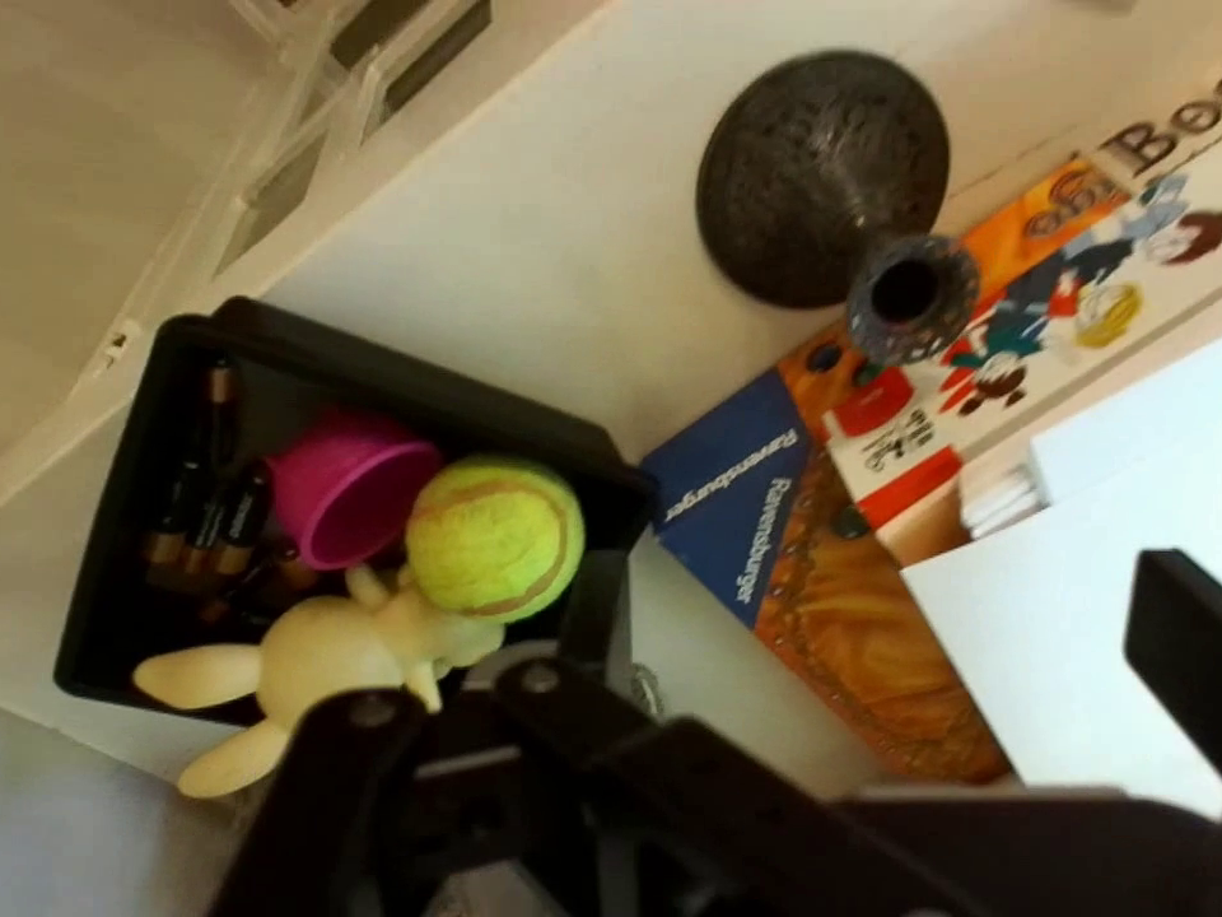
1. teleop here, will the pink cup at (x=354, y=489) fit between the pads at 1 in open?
No.
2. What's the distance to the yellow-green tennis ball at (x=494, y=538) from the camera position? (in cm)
31.8 cm.
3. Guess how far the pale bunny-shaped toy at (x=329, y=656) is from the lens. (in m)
0.358 m.
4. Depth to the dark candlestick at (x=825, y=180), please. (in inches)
12.5 in.
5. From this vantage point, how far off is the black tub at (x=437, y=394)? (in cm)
31.2 cm.
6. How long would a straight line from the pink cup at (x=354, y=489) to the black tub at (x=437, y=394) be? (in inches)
2.1 in.
